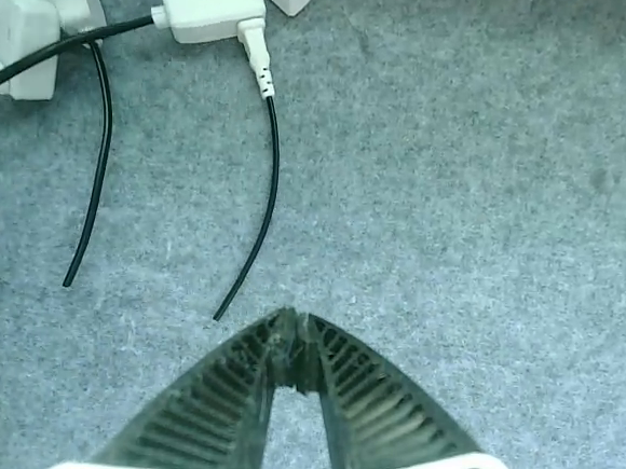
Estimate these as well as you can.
<question>distance camera the surface at (157, 286)
Report lengths in millimetres. No need to be exact.</question>
<answer>272</answer>
<question>What's the distance to the surface at (140, 13) from the camera position? Report lengths in millimetres. No need to be exact.</question>
<answer>277</answer>
<question>distance camera the surface at (93, 206)
Report lengths in millimetres. No need to be exact.</question>
<answer>267</answer>
<question>Give me the range from the camera to the surface at (399, 126). Report lengths in millimetres. No need to be exact.</question>
<answer>280</answer>
<question>From this vantage point, how far off is the surface at (391, 185)? Report lengths in millimetres. No need to be exact.</question>
<answer>278</answer>
